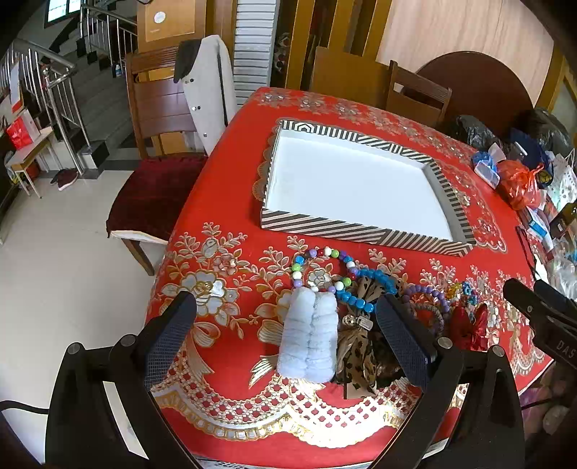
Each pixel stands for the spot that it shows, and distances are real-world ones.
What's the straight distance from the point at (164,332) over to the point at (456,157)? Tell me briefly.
Just about 80.1 cm.
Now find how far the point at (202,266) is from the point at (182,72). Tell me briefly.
Looks like 79.5 cm.
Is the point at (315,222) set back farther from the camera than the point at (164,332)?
Yes.
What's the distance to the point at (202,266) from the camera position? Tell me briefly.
Around 22.8 cm.
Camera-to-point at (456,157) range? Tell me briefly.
Depth: 52.3 cm.
